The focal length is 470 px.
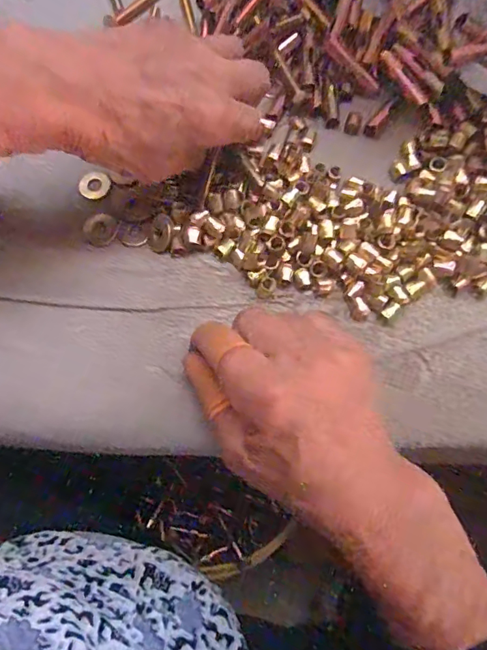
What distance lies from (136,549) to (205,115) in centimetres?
28.7

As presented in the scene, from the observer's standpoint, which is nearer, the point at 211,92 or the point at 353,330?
the point at 211,92

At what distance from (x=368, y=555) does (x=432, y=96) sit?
26.4cm

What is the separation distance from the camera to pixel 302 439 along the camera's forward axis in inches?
8.09

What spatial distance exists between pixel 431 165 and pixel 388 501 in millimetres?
200

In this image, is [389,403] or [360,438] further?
[389,403]

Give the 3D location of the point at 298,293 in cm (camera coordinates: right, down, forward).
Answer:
(3.1, -2.0, 28.2)

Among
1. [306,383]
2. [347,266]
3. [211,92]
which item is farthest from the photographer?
[347,266]

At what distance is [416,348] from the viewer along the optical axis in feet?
0.917

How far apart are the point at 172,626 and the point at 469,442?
0.674ft

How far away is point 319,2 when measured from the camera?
311mm

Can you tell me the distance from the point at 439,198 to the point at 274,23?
154mm

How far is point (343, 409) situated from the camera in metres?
0.214

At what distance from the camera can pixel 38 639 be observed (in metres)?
0.220

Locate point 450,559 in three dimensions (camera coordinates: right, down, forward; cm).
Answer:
(8.6, 9.9, 21.8)

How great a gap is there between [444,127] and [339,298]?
0.424ft

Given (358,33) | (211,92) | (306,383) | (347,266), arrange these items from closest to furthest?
(306,383), (211,92), (347,266), (358,33)

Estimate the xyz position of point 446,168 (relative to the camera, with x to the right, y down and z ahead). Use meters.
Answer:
(0.120, -0.096, 0.296)

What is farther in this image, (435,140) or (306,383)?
(435,140)

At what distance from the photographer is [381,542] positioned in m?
0.213

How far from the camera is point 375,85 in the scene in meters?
0.312

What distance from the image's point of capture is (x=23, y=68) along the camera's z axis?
181mm

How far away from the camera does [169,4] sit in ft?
1.071
